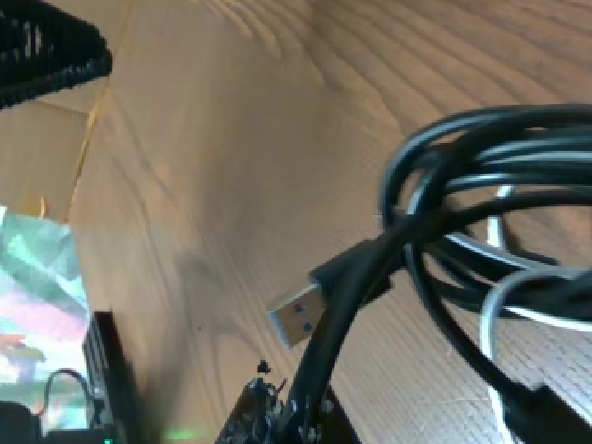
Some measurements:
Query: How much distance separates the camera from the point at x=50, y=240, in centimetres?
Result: 98.9 centimetres
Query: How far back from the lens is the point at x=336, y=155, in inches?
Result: 13.7 inches
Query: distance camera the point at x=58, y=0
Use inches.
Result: 31.0 inches
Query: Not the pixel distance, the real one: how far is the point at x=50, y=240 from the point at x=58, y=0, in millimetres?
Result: 433 millimetres
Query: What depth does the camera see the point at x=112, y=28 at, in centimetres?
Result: 83.9 centimetres
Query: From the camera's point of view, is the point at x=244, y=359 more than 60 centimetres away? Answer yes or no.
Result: No
